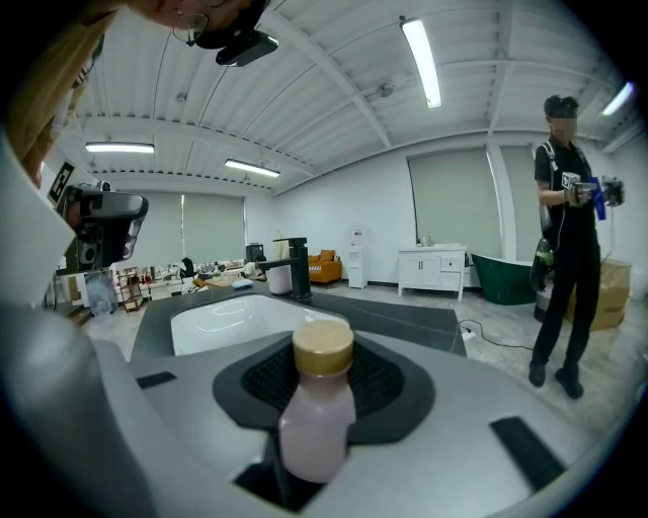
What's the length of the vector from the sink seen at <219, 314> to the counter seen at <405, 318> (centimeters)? 50.6 centimeters
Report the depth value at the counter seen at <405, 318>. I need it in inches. 10.5 inches
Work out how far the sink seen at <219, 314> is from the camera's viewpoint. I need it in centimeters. 40.3 centimeters
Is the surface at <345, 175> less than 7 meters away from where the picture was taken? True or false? true
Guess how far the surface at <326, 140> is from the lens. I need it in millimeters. 2404 millimeters
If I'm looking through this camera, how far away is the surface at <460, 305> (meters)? 1.590 meters
